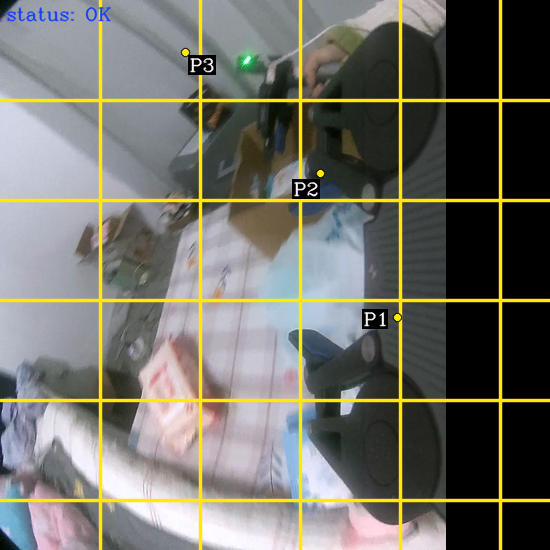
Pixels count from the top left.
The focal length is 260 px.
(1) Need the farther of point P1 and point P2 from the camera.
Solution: point P2
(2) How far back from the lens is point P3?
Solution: approx. 0.957 m
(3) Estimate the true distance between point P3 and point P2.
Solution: approx. 1.428 m
